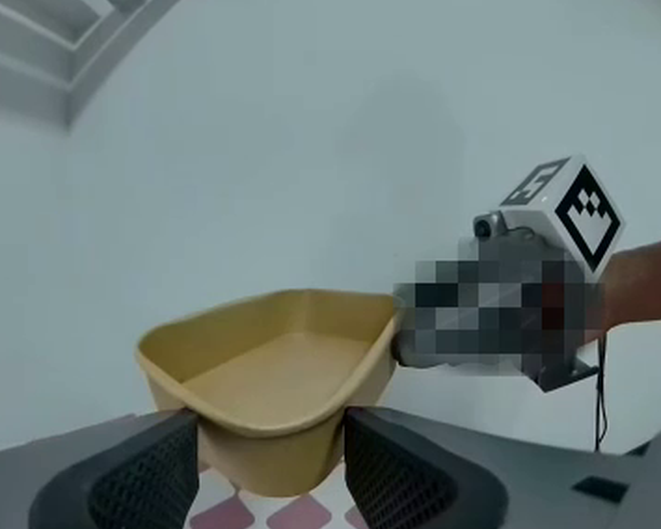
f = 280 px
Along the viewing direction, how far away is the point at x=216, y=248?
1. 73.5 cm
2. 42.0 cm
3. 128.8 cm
1
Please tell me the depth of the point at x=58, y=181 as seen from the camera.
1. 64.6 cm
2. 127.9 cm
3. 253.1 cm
1
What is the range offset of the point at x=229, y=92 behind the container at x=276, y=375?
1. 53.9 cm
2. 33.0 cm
1
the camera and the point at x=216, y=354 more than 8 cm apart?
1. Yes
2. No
1
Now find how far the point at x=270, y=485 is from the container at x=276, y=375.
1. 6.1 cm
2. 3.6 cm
1
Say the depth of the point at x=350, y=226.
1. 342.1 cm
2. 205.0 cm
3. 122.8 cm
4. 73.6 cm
4
